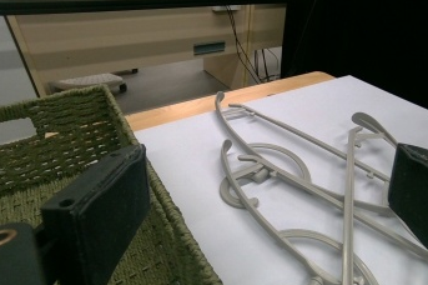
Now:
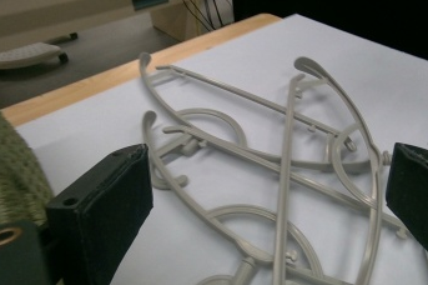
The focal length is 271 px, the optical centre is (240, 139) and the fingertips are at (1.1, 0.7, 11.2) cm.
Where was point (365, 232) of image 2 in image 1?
[425, 277]
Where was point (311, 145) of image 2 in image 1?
[368, 190]
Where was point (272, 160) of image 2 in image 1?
[336, 197]
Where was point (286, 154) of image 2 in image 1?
[349, 193]
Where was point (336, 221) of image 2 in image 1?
[395, 261]
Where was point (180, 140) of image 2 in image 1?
[252, 168]
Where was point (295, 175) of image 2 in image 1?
[357, 213]
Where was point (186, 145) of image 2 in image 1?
[257, 173]
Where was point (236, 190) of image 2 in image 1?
[302, 218]
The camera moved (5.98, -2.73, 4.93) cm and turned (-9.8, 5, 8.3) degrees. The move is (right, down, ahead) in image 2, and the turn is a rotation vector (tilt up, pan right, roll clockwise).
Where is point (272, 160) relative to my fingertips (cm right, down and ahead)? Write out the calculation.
Match in image 1: (336, 197)
Lens distortion: small
Corrected for the turn = (336, 197) rotated by (9.8, -5, -8.3) degrees = (312, 137)
Shift in x = 312 - 272 = 40 px
Pixels from centre = 312 - 240 = 72 px
Depth = (focal length * move right - pixels from centre * move ahead) / shift = (271 * 5.98 - 72 * 4.93) / 40 = (1620.58 - 354.96) / 40 = 1265.62 / 40 = 31.6 cm
Right of the camera = (x - centre x) * depth / focal length = (272 - 240) * 31.6 / 271 = 3.7 cm
Down from the camera = (y - centre y) * depth / focal length = (160 - 139) * 31.6 / 271 = 2.4 cm
From the fingertips = (right, down, depth) - fingertips = (3.7, 2.4, 31.6) - (1.1, 0.7, 11.2) = (2.6, 1.7, 20.4) cm
Between the fingers? no
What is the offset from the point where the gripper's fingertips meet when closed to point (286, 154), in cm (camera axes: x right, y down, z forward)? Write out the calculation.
Match in image 1: (349, 193)
Lens distortion: small
Corrected for the turn = (349, 193) rotated by (9.8, -5, -8.3) degrees = (324, 131)
Shift in x = 324 - 286 = 38 px
Pixels from centre = 324 - 240 = 84 px
Depth = (focal length * move right - pixels from centre * move ahead) / shift = (271 * 5.98 - 84 * 4.93) / 38 = (1620.58 - 414.12) / 38 = 1206.46 / 38 = 31.7 cm
Right of the camera = (x - centre x) * depth / focal length = (286 - 240) * 31.7 / 271 = 5.4 cm
Down from the camera = (y - centre y) * depth / focal length = (154 - 139) * 31.7 / 271 = 1.8 cm
From the fingertips = (right, down, depth) - fingertips = (5.4, 1.8, 31.7) - (1.1, 0.7, 11.2) = (4.3, 1.1, 20.5) cm
Between the fingers? no
